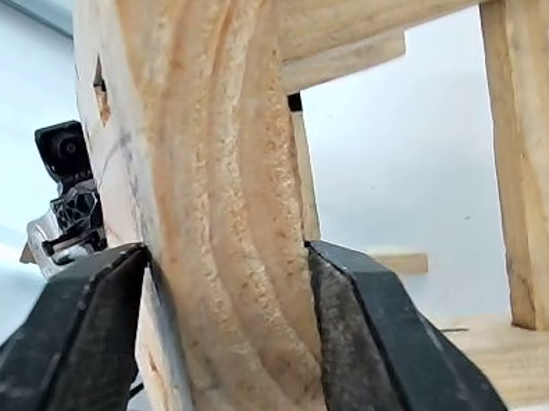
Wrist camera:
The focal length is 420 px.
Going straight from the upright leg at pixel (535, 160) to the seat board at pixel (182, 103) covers 10 centimetres.
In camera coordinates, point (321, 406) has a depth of 9 centimetres.
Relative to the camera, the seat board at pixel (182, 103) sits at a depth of 8 centimetres.
